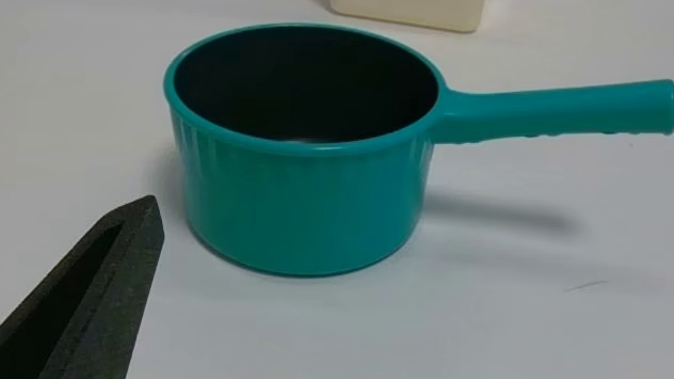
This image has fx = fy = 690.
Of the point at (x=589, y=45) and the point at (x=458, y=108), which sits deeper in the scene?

the point at (x=589, y=45)

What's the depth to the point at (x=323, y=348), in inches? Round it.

10 inches

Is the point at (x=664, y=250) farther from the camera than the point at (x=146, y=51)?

no

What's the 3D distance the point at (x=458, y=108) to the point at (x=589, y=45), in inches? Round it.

11 inches

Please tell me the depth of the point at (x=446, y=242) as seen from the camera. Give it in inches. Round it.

12 inches

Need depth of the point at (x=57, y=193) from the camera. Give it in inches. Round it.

12 inches

